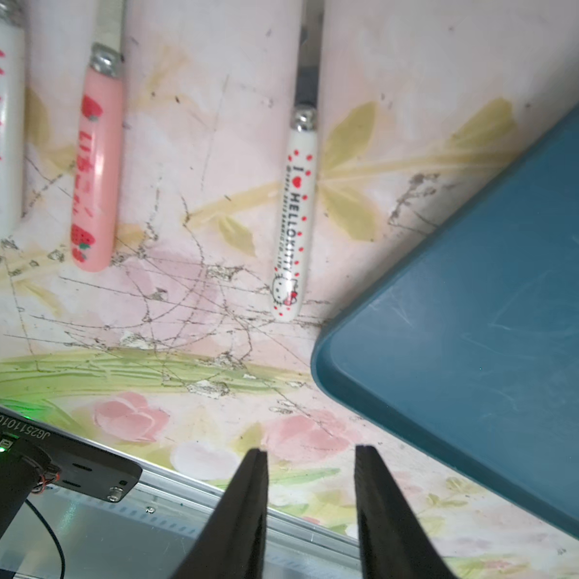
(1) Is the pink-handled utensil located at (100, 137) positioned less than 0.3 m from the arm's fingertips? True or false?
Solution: true
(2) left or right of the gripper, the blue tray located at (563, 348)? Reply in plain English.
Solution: Relative to the end effector, the blue tray located at (563, 348) falls on the right.
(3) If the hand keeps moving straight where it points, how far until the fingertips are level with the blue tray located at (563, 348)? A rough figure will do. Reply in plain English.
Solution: The approach-axis offset between the TCP and the blue tray located at (563, 348) is 0.06 m.
